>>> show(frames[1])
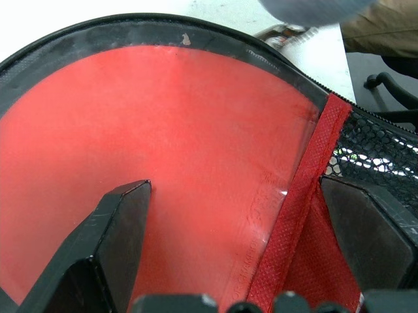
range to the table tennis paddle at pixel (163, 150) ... 4 inches
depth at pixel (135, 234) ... 3 inches
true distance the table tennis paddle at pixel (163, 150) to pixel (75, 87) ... 2 inches
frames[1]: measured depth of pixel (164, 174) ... 4 inches
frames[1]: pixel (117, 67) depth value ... 5 inches
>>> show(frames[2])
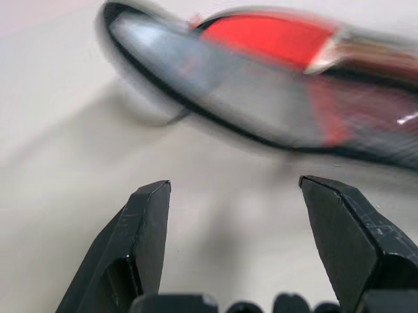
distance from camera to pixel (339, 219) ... 3 inches
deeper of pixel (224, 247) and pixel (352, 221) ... pixel (224, 247)
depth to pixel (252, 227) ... 6 inches
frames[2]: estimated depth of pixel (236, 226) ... 6 inches
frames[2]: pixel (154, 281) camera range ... 3 inches
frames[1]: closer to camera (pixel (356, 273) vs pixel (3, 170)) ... pixel (356, 273)
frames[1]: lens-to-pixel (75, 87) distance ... 5 inches
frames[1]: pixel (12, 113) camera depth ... 5 inches
